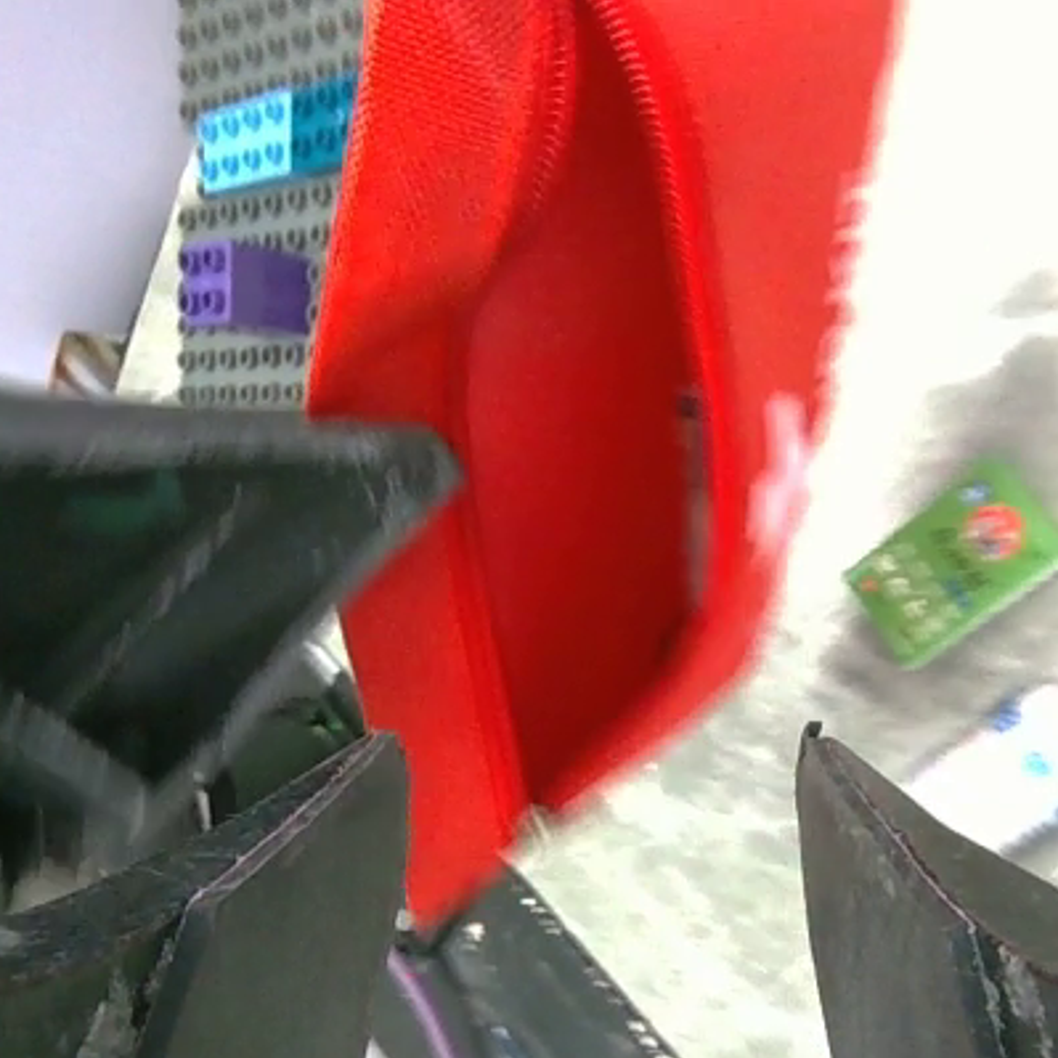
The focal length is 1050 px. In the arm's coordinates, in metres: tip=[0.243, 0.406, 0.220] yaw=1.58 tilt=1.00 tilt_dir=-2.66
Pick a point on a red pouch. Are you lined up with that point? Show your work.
Red pouch: pixel (597, 189)
Going straight down, the gripper lands at: (1002, 676)
Gap right in the image ≈ -0.016 m
Gap up in the image ≈ 0.090 m
Image right, in the arm's axes = (cos(yaw), sin(yaw)) = (cos(1.58), sin(1.58)) = (-0.009, 1.000)
Image up, in the arm's axes = (-sin(yaw), cos(yaw)) = (-1.000, -0.009)
Move = gap right × image right + gap up × image up = -0.016 × (-0.009, 1.000) + 0.090 × (-1.000, -0.009) = (-0.090, -0.017) m
Target = tip + move = (0.243, 0.406) + (-0.090, -0.017) = (0.153, 0.389) m
Length of the move = √((-0.090)² + (-0.017)²) = 0.092 m
Lined up (within 0.02 m)? 0.092 ≥ 0.02, so no
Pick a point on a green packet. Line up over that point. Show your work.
Green packet: pixel (979, 547)
Going straight down, the gripper lands at: (1002, 676)
Gap right in the image ≈ -0.002 m
Gap up in the image ≈ 0.037 m
Image right, in the arm's axes = (cos(yaw), sin(yaw)) = (cos(1.58), sin(1.58)) = (-0.009, 1.000)
Image up, in the arm's axes = (-sin(yaw), cos(yaw)) = (-1.000, -0.009)
Move = gap right × image right + gap up × image up = -0.002 × (-0.009, 1.000) + 0.037 × (-1.000, -0.009) = (-0.037, -0.002) m
Target = tip + move = (0.243, 0.406) + (-0.037, -0.002) = (0.206, 0.404) m
Length of the move = √((-0.037)² + (-0.002)²) = 0.037 m
Lined up to begin with (within 0.02 m)? 0.037 ≥ 0.02, so no
